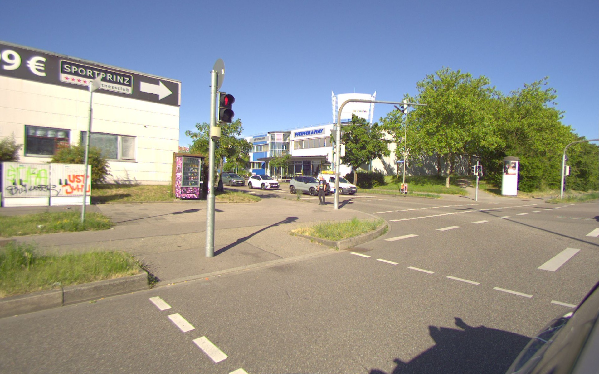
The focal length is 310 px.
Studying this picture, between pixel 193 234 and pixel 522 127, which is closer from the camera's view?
pixel 193 234

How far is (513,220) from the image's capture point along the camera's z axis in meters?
12.8

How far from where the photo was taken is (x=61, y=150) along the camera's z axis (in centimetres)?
1319

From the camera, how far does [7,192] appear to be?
9775mm

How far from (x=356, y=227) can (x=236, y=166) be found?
66.9m

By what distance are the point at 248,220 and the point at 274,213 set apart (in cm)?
258

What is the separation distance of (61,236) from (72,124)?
10.9 metres

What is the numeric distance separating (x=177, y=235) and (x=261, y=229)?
7.25ft

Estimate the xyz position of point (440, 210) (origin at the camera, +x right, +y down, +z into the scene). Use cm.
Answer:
(772, 137, 1650)

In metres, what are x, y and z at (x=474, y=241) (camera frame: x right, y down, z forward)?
(4.66, 1.45, 8.07)

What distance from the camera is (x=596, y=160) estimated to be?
187 feet

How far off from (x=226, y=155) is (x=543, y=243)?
49.5 ft

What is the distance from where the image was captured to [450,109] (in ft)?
114

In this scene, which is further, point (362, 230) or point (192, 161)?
point (192, 161)

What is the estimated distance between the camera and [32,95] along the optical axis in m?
14.2

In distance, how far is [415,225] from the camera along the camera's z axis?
1084 centimetres

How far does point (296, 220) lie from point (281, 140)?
57926 millimetres

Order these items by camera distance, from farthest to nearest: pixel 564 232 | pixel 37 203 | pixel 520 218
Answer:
1. pixel 520 218
2. pixel 37 203
3. pixel 564 232

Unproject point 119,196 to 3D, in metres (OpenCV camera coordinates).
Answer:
(-7.23, 0.52, 12.70)

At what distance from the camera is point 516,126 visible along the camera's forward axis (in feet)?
124

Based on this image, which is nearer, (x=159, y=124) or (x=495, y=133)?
(x=159, y=124)

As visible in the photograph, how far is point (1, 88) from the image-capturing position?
531 inches

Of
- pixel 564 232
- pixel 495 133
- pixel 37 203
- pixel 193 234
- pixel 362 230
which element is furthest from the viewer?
pixel 495 133
